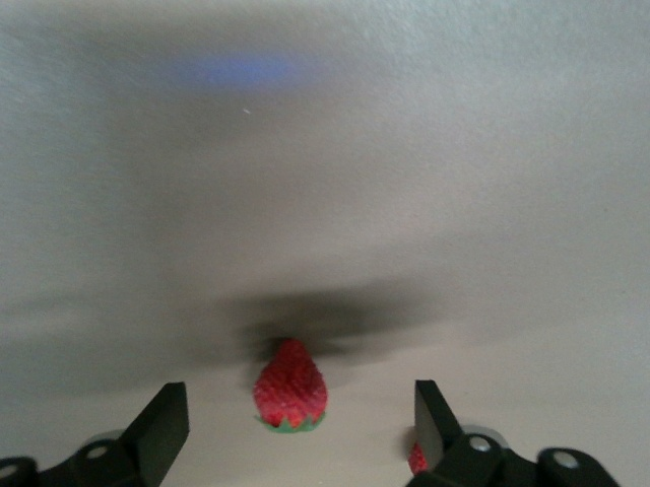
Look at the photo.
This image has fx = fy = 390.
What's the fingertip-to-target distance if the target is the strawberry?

~0.2 inches

